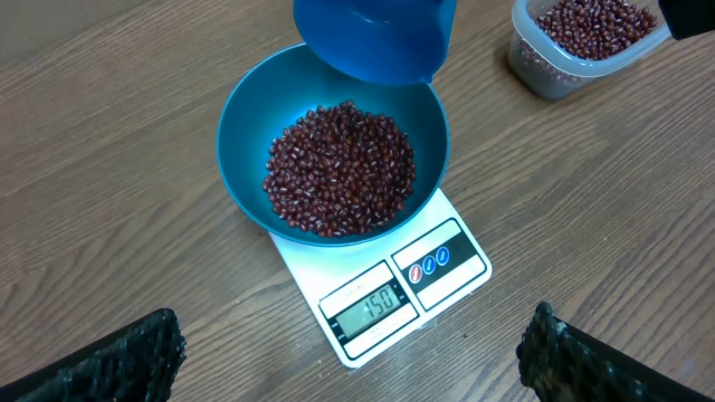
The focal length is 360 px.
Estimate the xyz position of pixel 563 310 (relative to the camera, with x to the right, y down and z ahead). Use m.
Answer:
(0.183, 0.097, 0.322)

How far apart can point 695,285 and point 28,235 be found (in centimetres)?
62.5

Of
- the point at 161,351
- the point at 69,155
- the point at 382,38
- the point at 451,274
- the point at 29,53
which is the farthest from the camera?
the point at 29,53

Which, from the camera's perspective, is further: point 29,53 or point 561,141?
point 29,53

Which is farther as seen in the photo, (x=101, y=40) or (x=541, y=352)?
(x=101, y=40)

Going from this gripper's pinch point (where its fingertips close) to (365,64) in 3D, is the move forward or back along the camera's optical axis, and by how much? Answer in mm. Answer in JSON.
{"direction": "forward", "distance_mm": 143}

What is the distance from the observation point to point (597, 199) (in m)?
0.358

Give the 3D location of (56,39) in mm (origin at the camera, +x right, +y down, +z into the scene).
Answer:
(-355, -191, 421)

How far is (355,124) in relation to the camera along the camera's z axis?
0.324 meters

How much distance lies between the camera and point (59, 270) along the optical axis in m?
0.330

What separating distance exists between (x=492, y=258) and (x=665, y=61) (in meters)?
0.325

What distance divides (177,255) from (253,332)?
0.336 ft

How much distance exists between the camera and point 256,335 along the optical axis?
1.025ft

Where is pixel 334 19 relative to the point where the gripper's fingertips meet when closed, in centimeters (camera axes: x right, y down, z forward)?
(-1.5, -15.0, 13.6)

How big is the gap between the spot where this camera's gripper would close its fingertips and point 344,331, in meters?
0.217

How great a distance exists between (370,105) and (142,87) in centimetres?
26.3

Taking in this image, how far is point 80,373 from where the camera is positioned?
0.064m

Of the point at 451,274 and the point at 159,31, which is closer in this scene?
the point at 451,274

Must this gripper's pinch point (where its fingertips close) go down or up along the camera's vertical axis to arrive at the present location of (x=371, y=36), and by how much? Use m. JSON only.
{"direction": "up", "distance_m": 0.144}

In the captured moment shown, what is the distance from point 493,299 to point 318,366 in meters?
0.163

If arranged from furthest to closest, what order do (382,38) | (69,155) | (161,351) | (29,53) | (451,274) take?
(29,53) → (69,155) → (451,274) → (382,38) → (161,351)

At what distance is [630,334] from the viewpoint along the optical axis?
31.5cm

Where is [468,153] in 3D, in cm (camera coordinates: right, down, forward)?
(11.3, -5.0, 37.4)

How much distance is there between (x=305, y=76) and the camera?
31.2 cm

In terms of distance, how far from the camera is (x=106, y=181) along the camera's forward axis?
1.185ft

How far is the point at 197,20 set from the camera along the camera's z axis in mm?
433

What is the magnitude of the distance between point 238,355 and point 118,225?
17.2 cm
